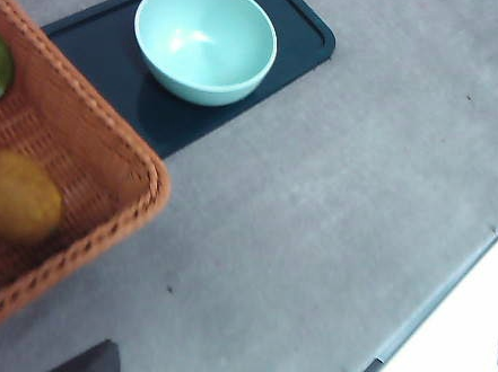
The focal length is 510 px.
[request] Which way is the mint-green bowl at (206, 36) from the hand, and how far along each of the hand's axes, in millimeters? Roughly is fine.
[reply] 103 millimeters left, 71 millimeters up and 426 millimeters forward
[request] Distance of the brown wicker basket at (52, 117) from the lens, in millimeters? Roughly is fine.
[reply] approx. 413 millimeters
[request] How far to the left or right of where the gripper is pointing is the brown wicker basket, in millimeters? Roughly is fine.
[reply] 208 millimeters left
